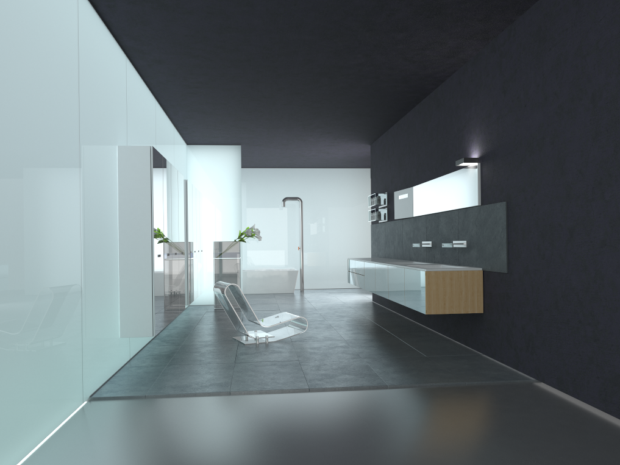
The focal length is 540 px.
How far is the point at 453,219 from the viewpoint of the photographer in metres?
7.63

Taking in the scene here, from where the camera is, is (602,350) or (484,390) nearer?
(602,350)

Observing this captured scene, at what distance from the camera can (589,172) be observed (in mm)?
4570

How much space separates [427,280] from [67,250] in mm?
4072

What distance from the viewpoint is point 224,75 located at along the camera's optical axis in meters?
7.61

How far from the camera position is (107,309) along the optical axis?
5715 mm

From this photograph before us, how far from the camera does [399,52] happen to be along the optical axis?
680 centimetres

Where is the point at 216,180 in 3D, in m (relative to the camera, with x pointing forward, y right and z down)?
(12.77, -2.21, -1.22)

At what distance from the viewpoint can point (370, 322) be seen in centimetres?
956

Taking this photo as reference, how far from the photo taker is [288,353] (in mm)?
6925

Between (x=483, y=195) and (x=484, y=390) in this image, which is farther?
(x=483, y=195)

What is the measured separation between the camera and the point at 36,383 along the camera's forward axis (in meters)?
3.84

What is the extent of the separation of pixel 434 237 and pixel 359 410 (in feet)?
14.5

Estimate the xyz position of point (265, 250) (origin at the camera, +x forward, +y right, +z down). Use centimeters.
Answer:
(1667, -137, 55)

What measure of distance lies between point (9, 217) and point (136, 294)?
2876mm

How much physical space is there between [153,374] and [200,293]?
569cm

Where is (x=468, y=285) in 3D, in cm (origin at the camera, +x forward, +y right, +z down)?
(667, 196, 66)

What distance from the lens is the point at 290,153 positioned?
14.1 metres

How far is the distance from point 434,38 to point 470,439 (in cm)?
450

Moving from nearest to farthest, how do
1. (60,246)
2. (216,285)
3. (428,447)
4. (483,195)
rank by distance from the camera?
(428,447), (60,246), (483,195), (216,285)

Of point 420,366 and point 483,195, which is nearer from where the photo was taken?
point 420,366

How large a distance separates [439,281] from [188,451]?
3908mm

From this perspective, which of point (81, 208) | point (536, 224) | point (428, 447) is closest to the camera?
point (428, 447)
